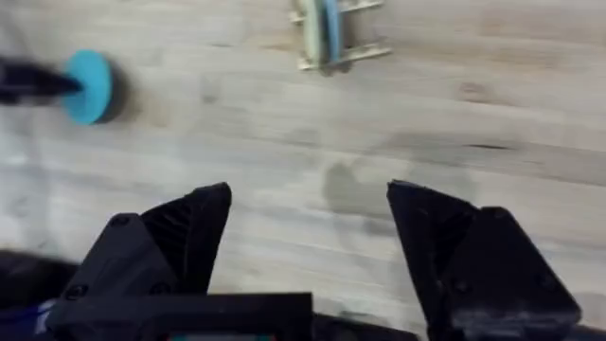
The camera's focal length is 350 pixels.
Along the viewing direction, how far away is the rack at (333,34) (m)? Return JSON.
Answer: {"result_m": 0.39}
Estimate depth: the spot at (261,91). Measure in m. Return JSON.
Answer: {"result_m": 0.52}
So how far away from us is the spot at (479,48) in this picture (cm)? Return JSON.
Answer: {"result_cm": 47}
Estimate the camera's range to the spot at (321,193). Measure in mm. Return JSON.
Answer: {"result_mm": 507}
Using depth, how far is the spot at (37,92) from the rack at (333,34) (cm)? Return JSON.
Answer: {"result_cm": 43}
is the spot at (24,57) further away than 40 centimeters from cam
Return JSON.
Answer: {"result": true}
